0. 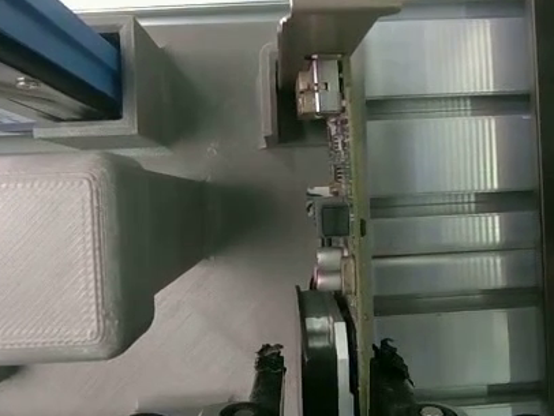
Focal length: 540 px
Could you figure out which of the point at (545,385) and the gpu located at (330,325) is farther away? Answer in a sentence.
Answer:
The point at (545,385) is further away.
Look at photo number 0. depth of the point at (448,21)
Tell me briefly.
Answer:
Roughly 21.4cm from the viewpoint.
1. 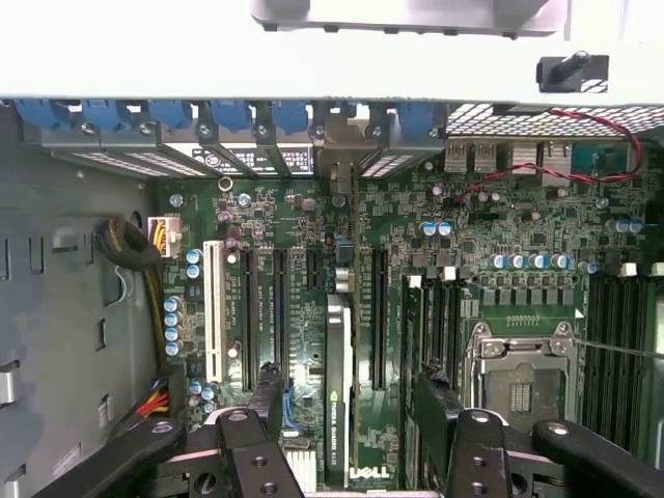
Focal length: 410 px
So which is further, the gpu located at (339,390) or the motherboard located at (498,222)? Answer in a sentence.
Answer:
The motherboard sits farther back.
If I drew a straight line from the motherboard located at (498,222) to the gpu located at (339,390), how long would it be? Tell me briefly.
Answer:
Around 14.9cm, point to point.
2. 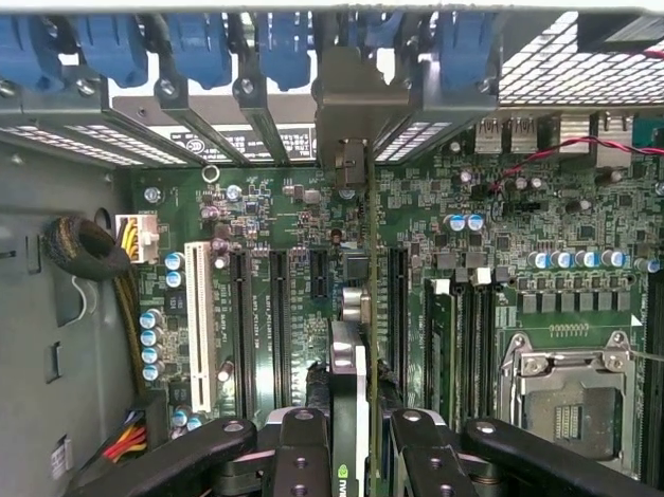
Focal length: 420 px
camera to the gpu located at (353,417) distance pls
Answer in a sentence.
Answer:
It's 12.9cm away.
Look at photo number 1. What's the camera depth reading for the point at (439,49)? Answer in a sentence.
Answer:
It's roughly 10.5cm from the lens.
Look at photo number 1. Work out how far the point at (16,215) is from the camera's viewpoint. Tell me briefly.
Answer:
About 14.2cm.
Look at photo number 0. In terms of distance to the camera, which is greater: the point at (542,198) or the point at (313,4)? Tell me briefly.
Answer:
Probably the point at (542,198).
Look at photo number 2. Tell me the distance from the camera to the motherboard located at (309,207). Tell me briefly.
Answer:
Estimated at 21.8cm.
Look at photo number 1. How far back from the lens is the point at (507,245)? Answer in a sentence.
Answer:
The point at (507,245) sits about 26.2cm away.
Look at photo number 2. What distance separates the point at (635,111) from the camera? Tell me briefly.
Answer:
18.9cm, roughly.
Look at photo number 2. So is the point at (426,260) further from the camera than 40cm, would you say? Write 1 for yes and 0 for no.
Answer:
0
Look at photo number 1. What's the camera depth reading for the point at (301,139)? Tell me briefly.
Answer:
Roughly 14.8cm from the viewpoint.
